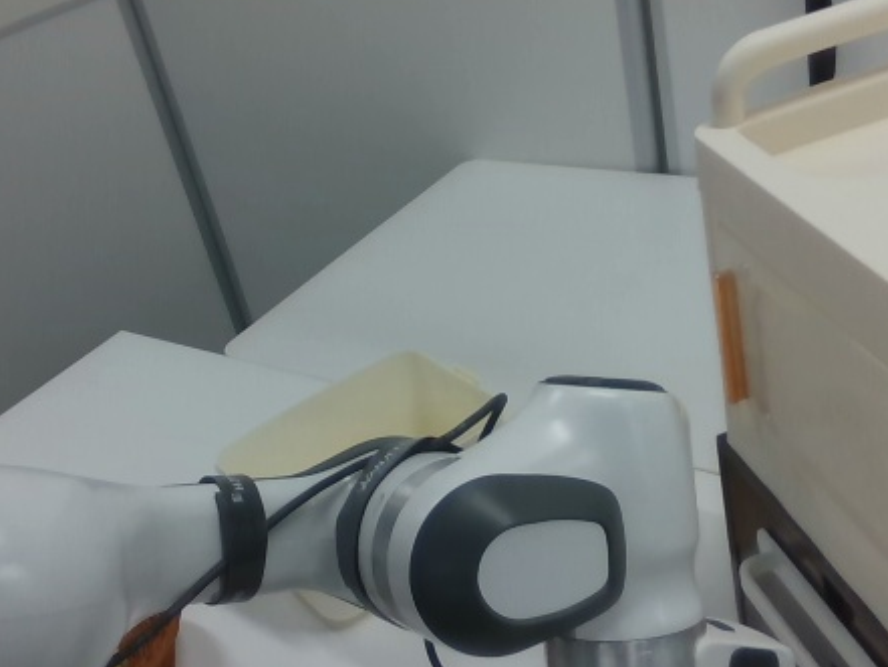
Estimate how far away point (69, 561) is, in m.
0.482
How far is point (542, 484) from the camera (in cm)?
58.4
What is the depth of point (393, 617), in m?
0.611
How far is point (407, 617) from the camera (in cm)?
58.8
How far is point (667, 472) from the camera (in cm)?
61.5
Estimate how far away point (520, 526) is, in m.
0.563
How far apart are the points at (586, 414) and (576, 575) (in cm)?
8.1
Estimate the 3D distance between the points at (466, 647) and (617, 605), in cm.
8.7
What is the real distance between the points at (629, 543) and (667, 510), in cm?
2.6
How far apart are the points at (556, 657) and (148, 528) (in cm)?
22.2
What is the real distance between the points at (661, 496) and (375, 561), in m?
0.146
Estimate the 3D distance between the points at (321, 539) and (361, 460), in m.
0.048
